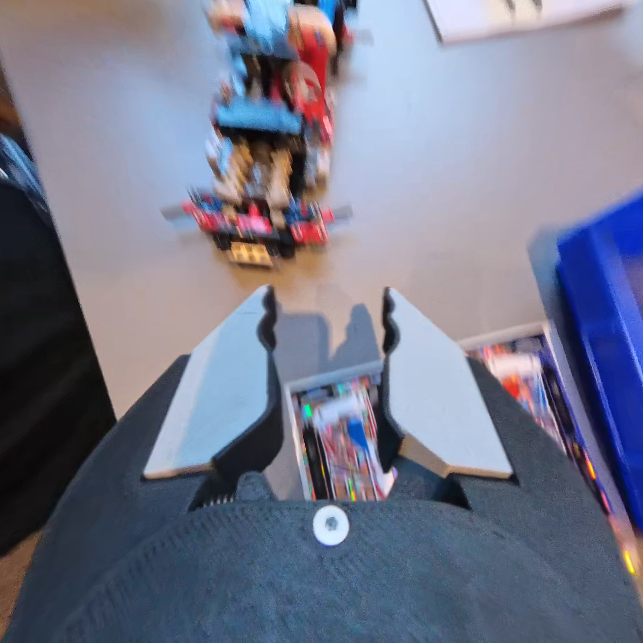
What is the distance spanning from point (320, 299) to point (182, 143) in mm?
164

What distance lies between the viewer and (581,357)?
0.21 meters

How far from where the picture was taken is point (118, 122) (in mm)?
238

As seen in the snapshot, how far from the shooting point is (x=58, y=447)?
22.0 cm

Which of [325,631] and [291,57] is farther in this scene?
[291,57]

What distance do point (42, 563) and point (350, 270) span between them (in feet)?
0.66

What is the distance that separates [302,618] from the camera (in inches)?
1.61

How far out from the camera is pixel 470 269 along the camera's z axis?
22.3cm

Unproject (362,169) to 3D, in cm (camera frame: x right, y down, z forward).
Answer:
(3.3, -12.1, 23.5)

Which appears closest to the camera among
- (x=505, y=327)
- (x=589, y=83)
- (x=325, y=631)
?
(x=325, y=631)

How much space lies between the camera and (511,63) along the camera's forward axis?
0.25 meters

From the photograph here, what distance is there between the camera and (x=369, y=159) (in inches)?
9.32

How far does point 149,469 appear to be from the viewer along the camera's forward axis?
63 mm

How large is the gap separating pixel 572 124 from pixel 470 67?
0.323ft

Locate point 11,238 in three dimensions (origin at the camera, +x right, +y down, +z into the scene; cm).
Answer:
(-20.8, -5.6, 20.7)

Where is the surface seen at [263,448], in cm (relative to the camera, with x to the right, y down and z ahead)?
(-1.4, 3.0, 7.1)

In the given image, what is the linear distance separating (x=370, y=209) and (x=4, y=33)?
1.081 ft

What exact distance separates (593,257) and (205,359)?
22.2 cm

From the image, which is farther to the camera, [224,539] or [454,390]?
[454,390]

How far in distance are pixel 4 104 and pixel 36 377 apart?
1128 mm

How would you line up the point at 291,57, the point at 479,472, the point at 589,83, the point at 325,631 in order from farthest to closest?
the point at 589,83 → the point at 291,57 → the point at 479,472 → the point at 325,631

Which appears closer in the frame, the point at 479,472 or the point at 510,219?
the point at 479,472

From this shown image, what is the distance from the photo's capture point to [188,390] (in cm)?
8.1
